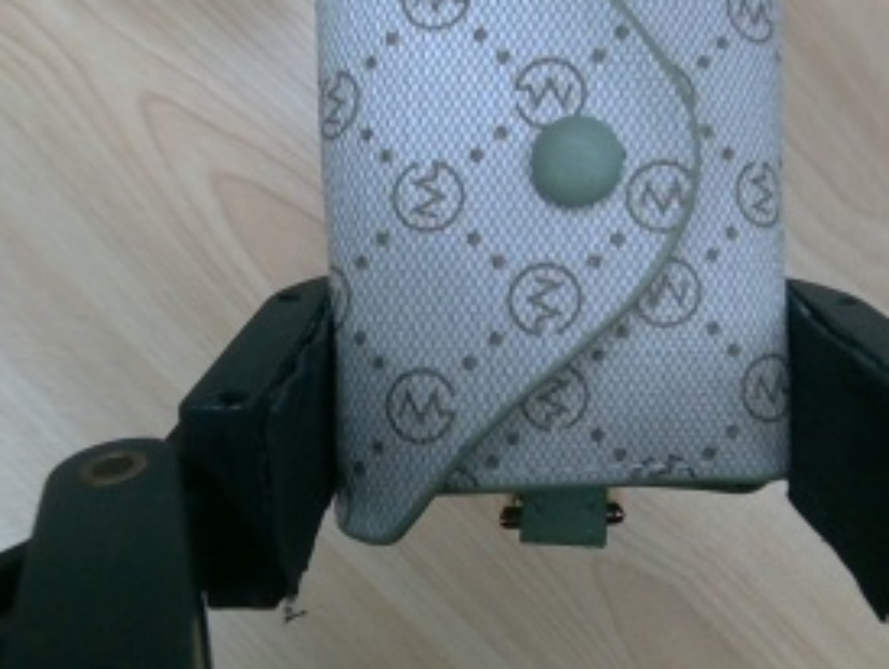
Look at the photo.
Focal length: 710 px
**Question:** Is the snap button narrow enough to fit in a gripper that opens to 0.025 m? True or false?
**Answer:** True

**Question:** What displacement of the snap button at pixel column 579, row 160, in camera-frame left/right, up/down and forward/back, would make it coincide with the grey patterned pouch at pixel column 553, row 196?
**Answer:** 0.003 m to the left, 0.004 m down, 0.001 m forward

